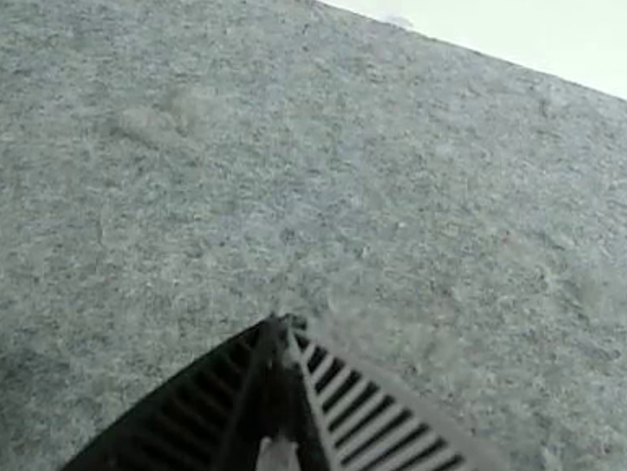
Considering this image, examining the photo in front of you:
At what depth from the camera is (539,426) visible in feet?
0.827

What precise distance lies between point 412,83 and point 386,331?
17.7 centimetres

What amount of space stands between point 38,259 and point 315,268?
0.097 m

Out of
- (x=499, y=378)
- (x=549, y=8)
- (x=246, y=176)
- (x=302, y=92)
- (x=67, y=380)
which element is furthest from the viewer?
(x=549, y=8)

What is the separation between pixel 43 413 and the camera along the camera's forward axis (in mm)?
207

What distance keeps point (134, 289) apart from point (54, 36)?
15.0 cm

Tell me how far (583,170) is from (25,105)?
0.270 metres

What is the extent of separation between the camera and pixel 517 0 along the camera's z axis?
0.421 meters

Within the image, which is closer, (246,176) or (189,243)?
(189,243)

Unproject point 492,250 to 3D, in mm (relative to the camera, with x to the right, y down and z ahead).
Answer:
(77, 6, 313)

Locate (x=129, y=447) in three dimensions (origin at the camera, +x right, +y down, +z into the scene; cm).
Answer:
(-2.4, 2.8, 9.8)

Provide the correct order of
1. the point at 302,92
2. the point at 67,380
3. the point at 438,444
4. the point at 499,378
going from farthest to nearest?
1. the point at 302,92
2. the point at 499,378
3. the point at 67,380
4. the point at 438,444

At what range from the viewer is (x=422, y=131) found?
364 mm

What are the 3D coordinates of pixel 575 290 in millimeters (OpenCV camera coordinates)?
(111, 23, 309)

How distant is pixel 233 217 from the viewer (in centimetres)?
28.4

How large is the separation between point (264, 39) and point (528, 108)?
152mm

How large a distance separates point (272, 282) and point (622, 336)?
14.6cm

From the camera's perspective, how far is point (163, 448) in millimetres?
98

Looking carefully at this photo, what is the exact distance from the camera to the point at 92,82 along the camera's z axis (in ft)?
1.047

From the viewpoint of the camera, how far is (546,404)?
0.853ft

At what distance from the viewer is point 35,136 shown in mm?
286

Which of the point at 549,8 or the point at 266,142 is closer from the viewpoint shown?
the point at 266,142

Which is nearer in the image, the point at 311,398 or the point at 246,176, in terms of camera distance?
the point at 311,398
